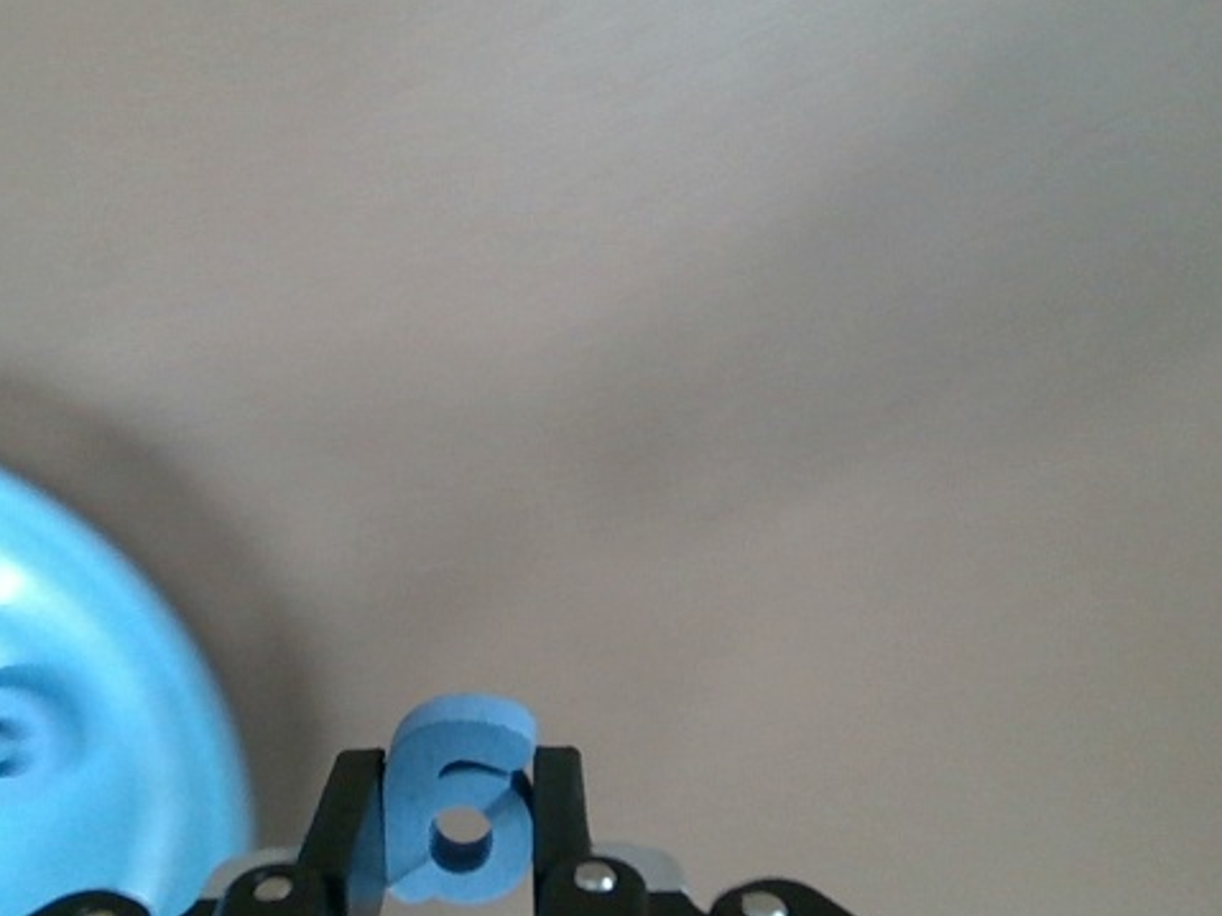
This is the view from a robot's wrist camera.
I need the length of the blue foam letter located at 460,802.
Answer: 0.031 metres
Confirm or deny: the blue foam letter located at 460,802 is wider than 0.04 metres.
Answer: nope
